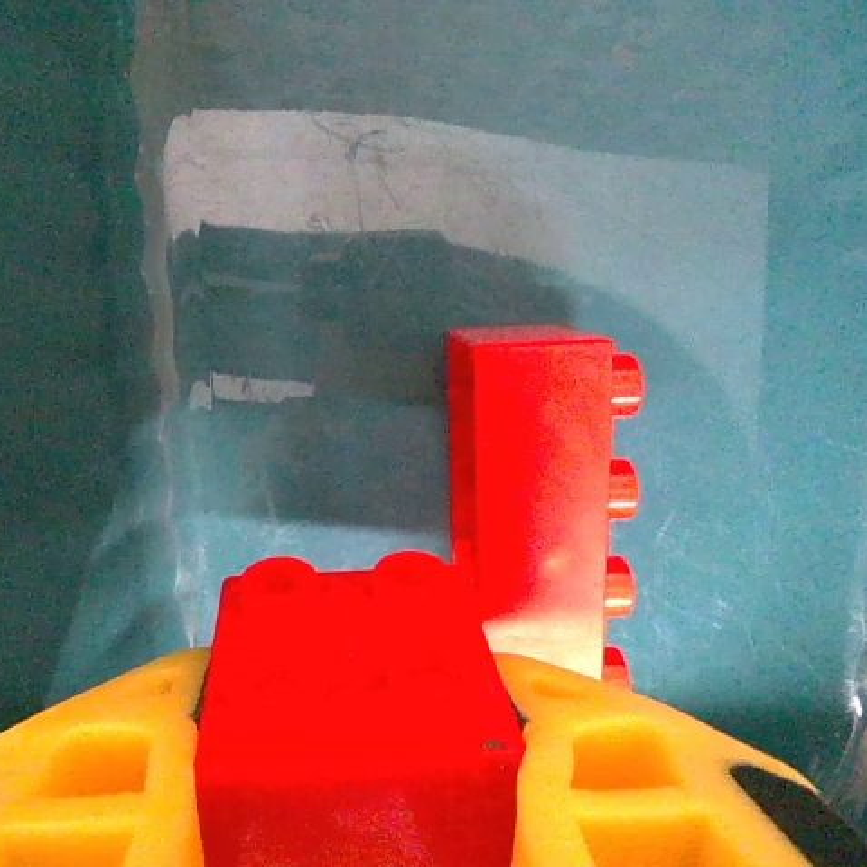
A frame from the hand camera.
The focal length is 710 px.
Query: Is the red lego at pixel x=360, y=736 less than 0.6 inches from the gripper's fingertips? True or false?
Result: False
